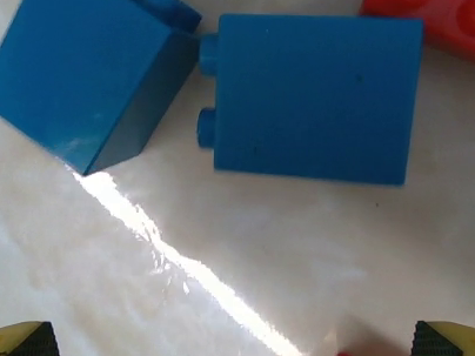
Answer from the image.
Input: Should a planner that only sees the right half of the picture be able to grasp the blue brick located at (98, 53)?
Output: no
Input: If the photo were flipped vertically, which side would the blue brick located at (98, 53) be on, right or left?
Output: left
